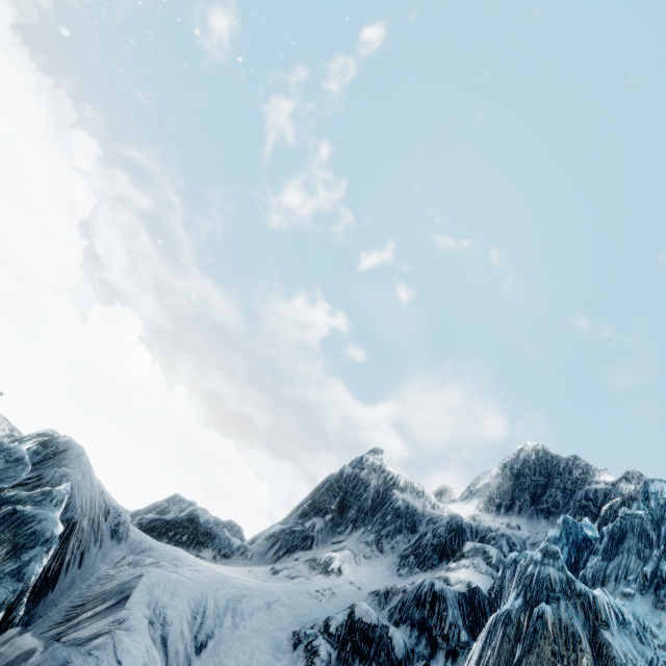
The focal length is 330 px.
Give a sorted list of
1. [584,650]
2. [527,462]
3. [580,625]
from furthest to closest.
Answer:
[527,462], [580,625], [584,650]

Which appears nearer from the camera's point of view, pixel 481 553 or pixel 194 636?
pixel 194 636

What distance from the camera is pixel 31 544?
5137mm

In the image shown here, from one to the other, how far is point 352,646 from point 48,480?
8.99 meters

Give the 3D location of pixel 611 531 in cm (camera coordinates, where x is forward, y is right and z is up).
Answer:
(1184, 989, -705)

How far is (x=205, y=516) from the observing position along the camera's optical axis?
1850 centimetres

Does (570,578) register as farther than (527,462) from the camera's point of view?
No

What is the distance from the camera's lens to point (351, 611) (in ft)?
33.4

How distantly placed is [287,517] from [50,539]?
19.3 metres

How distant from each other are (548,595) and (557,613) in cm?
36

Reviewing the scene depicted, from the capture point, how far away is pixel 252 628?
9.38 m

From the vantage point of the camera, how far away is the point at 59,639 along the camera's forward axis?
525 centimetres

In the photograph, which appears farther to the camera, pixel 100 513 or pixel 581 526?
pixel 581 526

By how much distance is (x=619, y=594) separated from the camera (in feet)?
31.1

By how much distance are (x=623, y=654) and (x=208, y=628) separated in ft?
30.7

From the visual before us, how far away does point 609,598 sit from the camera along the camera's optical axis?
338 inches

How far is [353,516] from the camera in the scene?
21.2m

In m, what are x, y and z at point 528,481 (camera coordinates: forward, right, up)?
(26.88, 15.75, -11.97)

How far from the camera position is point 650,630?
8.21 m

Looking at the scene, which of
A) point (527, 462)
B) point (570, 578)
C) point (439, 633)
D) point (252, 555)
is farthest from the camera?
point (527, 462)

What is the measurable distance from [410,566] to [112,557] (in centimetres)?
1381

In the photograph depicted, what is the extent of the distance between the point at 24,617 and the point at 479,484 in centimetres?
3451

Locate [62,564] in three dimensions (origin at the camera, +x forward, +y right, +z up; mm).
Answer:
(6969, -5651, -4845)
